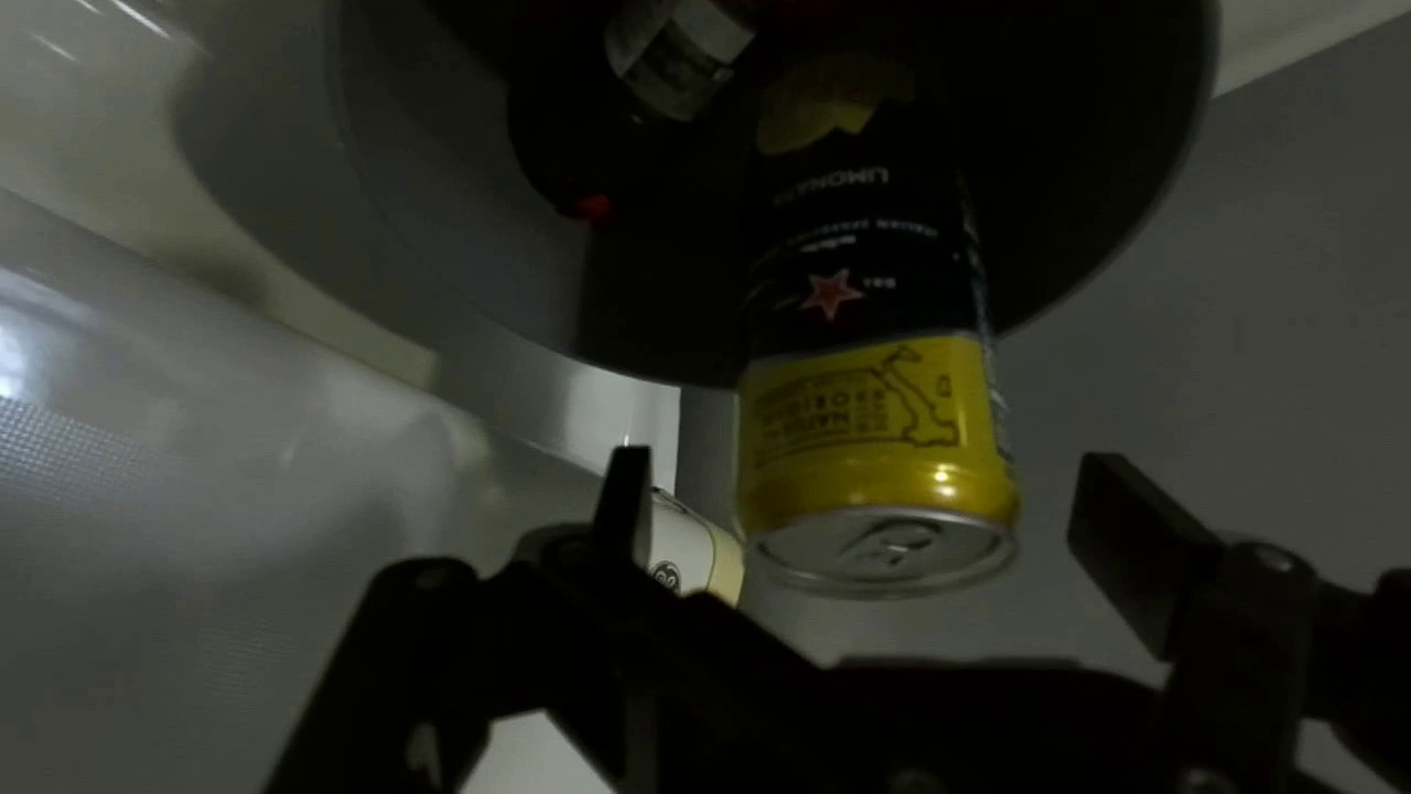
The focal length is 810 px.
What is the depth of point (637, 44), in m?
0.192
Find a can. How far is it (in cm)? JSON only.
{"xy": [879, 492], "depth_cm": 14.3}
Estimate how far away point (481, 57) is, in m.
0.213
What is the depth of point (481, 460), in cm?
23.8
